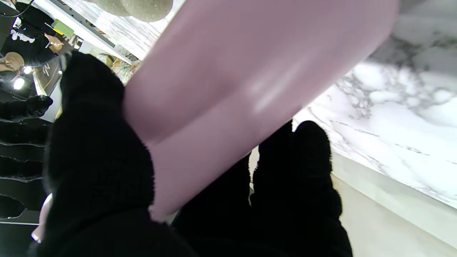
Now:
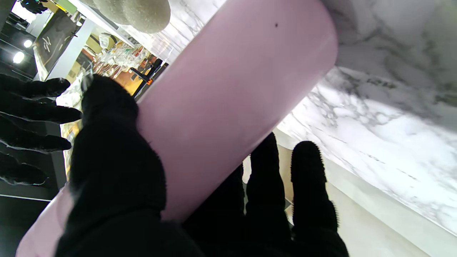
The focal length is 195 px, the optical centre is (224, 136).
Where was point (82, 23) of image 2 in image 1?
[79, 46]
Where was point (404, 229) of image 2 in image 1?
[438, 230]
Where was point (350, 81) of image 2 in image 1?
[405, 51]
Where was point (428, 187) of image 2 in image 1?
out of view
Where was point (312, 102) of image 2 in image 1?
[341, 90]
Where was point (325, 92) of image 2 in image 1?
[362, 73]
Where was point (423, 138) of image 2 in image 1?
out of view
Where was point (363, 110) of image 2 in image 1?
[415, 89]
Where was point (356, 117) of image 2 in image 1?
[401, 101]
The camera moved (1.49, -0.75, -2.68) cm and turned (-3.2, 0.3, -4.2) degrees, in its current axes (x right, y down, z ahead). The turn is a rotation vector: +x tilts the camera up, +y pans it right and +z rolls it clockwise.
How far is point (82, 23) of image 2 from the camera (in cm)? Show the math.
In image 1: (79, 46)
Lens distortion: small
With the camera's turn undone = (79, 46) rotated by (3.2, -0.3, 4.2) degrees = (81, 21)
Disparity in y = 21 − 23 = -2 px, too small to triangulate
Depth by eye ≈ 246.2 cm
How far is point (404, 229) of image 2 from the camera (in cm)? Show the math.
In image 1: (438, 230)
Lens distortion: too large to triangulate
Depth by eye ≈ 38.4 cm
